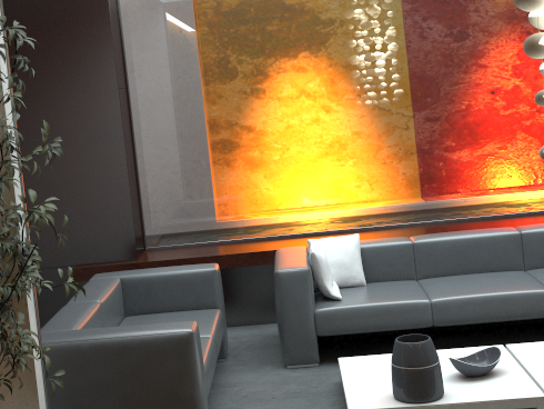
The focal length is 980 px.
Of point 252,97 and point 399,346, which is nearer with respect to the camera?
point 399,346

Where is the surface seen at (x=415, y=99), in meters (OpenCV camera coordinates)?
(1.17, -0.86, 8.18)

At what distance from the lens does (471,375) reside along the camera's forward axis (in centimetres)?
563

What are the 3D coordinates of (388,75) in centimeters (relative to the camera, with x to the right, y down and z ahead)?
(95, -107, 816)

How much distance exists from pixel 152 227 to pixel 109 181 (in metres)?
0.71

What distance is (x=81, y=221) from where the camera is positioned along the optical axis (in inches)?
309

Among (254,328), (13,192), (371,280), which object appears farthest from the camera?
(254,328)

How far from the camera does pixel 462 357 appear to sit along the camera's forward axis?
238 inches

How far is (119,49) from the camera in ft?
26.2

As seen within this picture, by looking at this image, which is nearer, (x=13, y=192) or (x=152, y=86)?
(x=13, y=192)

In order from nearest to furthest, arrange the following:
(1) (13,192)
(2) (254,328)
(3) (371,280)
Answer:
1. (1) (13,192)
2. (3) (371,280)
3. (2) (254,328)

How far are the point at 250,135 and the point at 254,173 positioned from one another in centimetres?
33

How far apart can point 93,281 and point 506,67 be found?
379 cm

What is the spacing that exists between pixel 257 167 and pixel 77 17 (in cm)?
194

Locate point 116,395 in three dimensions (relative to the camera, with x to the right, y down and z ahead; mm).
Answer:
(-816, 992, 5175)

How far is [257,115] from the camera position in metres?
8.21

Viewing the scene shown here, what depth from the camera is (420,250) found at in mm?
7226

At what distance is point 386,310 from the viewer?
6.58 meters

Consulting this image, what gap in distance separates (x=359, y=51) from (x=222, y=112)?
48.6 inches

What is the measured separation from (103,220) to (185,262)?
0.75 m

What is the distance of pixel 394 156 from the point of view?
8.23 m

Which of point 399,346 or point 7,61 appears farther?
point 399,346

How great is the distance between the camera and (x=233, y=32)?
813 cm
